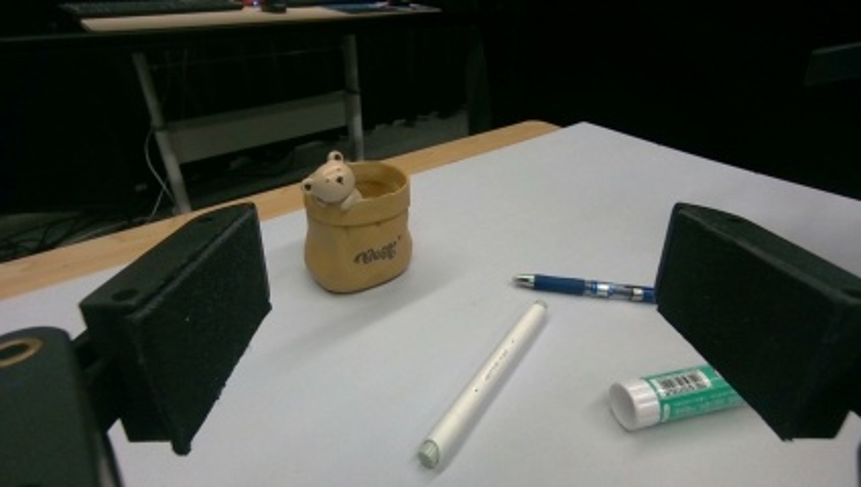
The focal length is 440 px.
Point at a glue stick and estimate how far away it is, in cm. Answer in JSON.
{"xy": [685, 392], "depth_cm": 23.7}
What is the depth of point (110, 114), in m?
1.420
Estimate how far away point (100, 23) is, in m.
1.016
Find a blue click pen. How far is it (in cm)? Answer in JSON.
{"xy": [543, 283], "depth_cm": 34.1}
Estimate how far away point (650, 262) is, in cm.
37.9
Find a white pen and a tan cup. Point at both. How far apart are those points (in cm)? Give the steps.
White pen: at (443, 439), depth ≈ 23.0 cm
Tan cup: at (356, 238), depth ≈ 31.1 cm
Offset in the image plane ≈ 12.1 cm
Depth offset = 31.1 - 23.0 = 8.1 cm
Distance = sqrt(offset in the image plane^2 + depth offset^2) = sqrt(12.1^2 + 8.1^2) = 14.6 cm
